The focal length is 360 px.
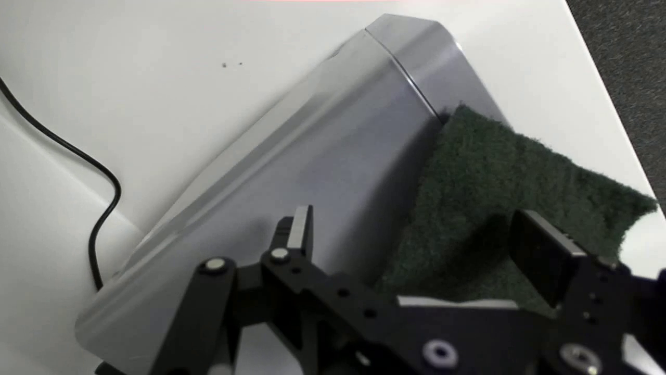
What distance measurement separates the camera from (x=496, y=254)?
16.5cm

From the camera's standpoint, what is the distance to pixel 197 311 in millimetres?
92

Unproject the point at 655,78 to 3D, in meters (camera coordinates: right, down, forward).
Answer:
(1.194, -0.394, 1.301)

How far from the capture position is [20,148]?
42.9 centimetres

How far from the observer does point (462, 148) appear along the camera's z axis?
158 mm

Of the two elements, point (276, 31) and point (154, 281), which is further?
point (276, 31)

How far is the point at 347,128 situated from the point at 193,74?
30.2 cm

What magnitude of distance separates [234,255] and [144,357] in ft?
0.343

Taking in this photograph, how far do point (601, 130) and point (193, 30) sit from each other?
475 mm

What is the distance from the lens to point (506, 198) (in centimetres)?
15.9

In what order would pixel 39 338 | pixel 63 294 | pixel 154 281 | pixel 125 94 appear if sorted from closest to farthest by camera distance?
1. pixel 154 281
2. pixel 39 338
3. pixel 63 294
4. pixel 125 94

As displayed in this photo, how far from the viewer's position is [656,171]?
4.819 ft

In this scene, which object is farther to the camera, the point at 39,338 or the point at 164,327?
the point at 39,338

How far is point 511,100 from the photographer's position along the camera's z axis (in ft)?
1.329

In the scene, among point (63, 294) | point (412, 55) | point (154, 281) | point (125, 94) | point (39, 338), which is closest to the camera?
point (412, 55)

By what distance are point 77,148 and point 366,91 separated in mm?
419

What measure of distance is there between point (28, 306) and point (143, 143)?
203 millimetres

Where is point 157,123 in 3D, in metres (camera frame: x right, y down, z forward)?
(-0.203, -0.076, 0.427)

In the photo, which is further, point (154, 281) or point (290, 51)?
point (290, 51)

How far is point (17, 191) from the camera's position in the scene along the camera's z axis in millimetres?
400

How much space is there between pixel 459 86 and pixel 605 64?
152.9cm

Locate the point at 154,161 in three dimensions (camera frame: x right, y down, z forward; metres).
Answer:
(-0.219, -0.032, 0.450)

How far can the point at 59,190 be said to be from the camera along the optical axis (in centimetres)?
44.1
